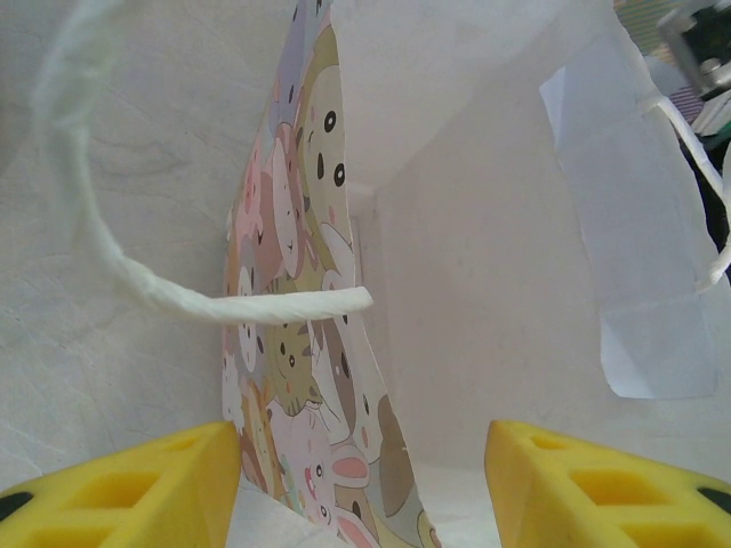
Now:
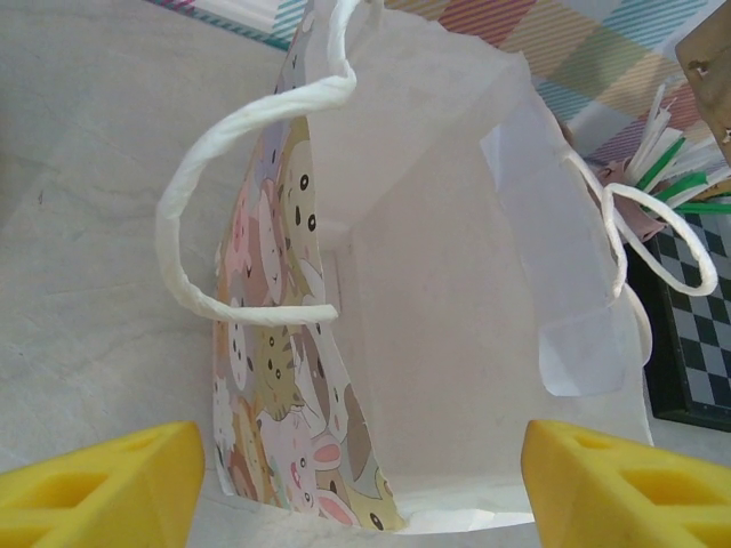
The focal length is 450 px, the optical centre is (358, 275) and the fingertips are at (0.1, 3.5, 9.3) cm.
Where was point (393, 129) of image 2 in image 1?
[432, 73]
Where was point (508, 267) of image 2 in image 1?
[565, 241]
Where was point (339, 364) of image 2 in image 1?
[372, 366]
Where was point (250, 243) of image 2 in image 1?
[262, 204]
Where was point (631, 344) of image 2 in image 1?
[727, 341]
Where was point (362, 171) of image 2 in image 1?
[393, 125]
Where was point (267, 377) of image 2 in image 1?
[279, 362]
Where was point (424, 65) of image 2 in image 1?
out of view
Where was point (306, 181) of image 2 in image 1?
[332, 120]
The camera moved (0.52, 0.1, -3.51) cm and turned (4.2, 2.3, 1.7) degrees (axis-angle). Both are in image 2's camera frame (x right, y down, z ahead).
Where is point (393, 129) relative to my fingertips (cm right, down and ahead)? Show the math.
Same point in image 1: (432, 73)
Lens distortion: small, but there's too little parallax to triangulate reliably
Estimated depth ≈ 28.5 cm
Right of the camera = (x − centre x) × depth / focal length = (393 − 358) × 28.5 / 450 = 2.2 cm
Down from the camera = (y − centre y) × depth / focal length = (129 − 275) × 28.5 / 450 = -9.2 cm
From the fingertips = (right, down, depth) − fingertips = (2.2, -9.2, 28.5) − (0.1, 3.5, 9.3) = (2.1, -12.7, 19.2) cm
Between the fingers? no
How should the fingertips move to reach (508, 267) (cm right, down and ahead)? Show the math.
Same point in image 1: (565, 241)
Lens distortion: small
Corrected for the turn = (565, 241) rotated by (-4.2, -2.3, -1.7) degrees = (542, 269)
Parallax in x = 542 − 508 = 34 px
Pixels from centre = 542 − 358 = 184 px
Depth = (focal length × move right − pixels from centre × move ahead) / parallax = (450 × 0.52 − 184 × (-3.51)) / 34 = (234 − (-645.84)) / 34 = 879.84 / 34 = 25.9 cm
Right of the camera = (x − centre x) × depth / focal length = (508 − 358) × 25.9 / 450 = 8.6 cm
Down from the camera = (y − centre y) × depth / focal length = (267 − 275) × 25.9 / 450 = -0.5 cm
From the fingertips = (right, down, depth) − fingertips = (8.6, -0.5, 25.9) − (0.1, 3.5, 9.3) = (8.5, -4.0, 16.6) cm
Between the fingers? no
